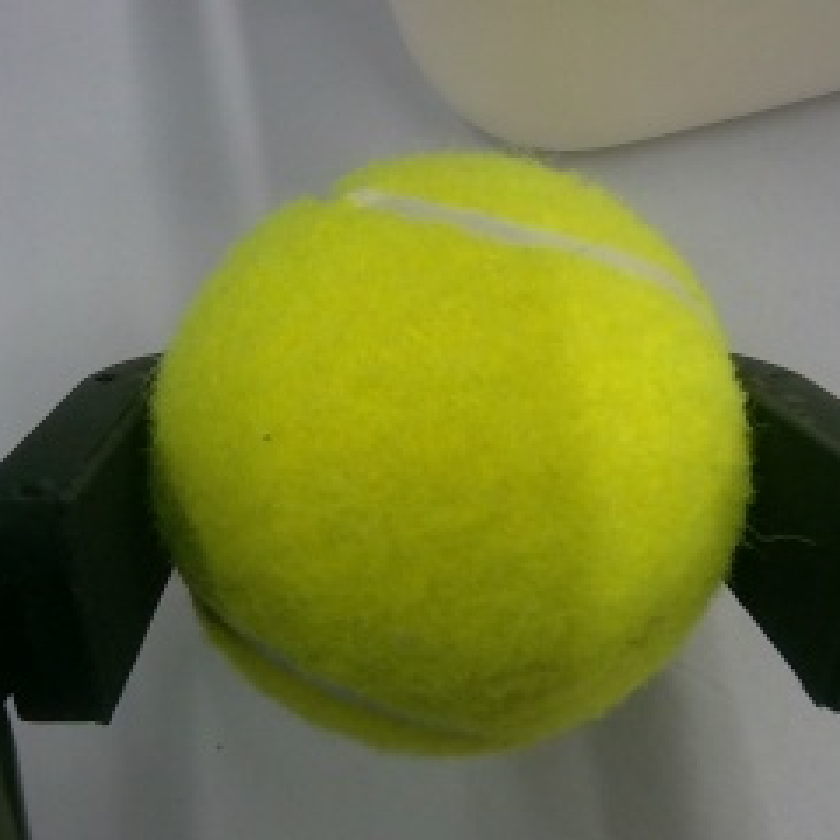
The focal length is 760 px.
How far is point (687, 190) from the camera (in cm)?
14.5
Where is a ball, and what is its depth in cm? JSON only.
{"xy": [453, 449], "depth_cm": 6.7}
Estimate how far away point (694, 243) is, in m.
0.142
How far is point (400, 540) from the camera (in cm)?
6.8
